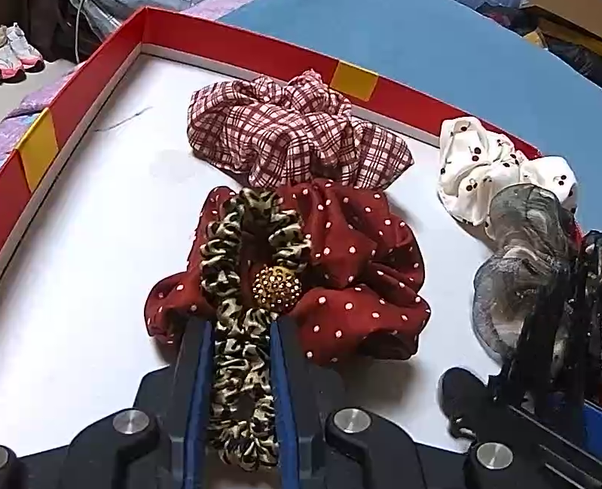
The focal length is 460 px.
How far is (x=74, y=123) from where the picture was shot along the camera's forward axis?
0.168 m

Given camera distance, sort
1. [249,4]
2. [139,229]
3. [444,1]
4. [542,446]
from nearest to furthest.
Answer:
[542,446] < [139,229] < [249,4] < [444,1]

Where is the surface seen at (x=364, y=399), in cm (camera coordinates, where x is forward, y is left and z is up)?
(14.9, -2.2, -5.2)

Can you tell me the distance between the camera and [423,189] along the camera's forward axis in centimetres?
23.4

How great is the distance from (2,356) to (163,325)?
2.08 inches

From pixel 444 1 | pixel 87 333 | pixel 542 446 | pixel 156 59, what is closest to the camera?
pixel 542 446

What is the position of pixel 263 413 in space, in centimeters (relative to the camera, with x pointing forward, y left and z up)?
(10.9, 0.8, -4.2)

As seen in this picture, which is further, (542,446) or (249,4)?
(249,4)

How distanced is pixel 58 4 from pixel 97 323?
1587 mm

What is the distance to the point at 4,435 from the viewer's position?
10.2 cm

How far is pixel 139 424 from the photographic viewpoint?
0.252 ft

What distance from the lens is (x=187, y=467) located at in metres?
0.073

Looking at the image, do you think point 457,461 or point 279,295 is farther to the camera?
point 279,295

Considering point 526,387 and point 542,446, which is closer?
point 542,446

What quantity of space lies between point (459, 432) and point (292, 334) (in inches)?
3.15

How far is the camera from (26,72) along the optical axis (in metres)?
1.345

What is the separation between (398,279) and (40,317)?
0.115 meters

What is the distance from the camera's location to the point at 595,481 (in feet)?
0.296

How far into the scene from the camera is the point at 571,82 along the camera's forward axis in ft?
1.757

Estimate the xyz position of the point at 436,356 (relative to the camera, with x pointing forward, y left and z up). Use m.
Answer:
(0.171, -0.053, -0.043)

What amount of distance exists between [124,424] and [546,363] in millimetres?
131

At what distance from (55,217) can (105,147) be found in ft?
0.140

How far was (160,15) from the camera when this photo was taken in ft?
0.712
